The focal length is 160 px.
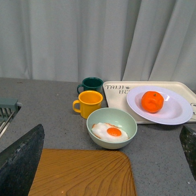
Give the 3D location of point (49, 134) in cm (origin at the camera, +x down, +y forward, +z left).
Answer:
(10.3, 46.2, 13.8)

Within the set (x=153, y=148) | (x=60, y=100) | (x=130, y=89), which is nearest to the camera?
(x=153, y=148)

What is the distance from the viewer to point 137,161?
1.317 feet

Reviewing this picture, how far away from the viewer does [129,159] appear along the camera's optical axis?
1.289 ft

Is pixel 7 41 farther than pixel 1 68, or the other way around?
pixel 1 68

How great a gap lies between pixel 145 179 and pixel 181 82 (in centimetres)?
52.6

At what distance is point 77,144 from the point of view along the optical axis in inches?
17.11

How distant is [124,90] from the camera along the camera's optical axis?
680 mm

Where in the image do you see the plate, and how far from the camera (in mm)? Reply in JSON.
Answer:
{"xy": [177, 115], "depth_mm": 561}

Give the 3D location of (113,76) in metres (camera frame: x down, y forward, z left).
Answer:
(-0.092, 0.718, -0.069)

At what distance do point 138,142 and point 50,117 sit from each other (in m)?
0.282

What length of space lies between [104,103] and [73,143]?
0.219 meters

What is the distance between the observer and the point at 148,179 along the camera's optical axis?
362 mm

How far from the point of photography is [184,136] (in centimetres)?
9.6

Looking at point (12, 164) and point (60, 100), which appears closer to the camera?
point (12, 164)

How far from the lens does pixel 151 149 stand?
0.440m

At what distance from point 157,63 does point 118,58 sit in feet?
0.544

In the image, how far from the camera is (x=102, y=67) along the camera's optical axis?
2.284 feet
